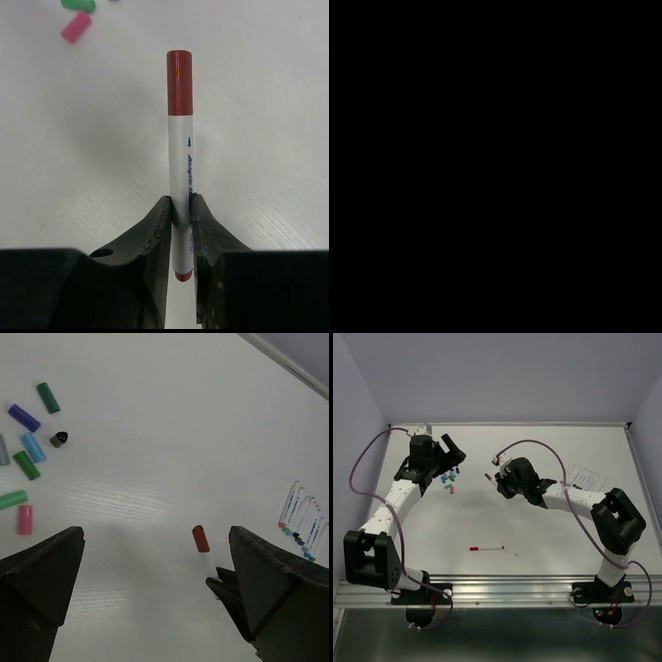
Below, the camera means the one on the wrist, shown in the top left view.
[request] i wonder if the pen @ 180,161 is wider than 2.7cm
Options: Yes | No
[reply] No
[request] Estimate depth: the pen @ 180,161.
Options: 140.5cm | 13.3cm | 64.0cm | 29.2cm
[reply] 13.3cm
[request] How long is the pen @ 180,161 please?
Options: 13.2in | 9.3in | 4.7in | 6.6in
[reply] 4.7in
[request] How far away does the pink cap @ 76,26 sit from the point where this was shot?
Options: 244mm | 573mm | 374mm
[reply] 244mm
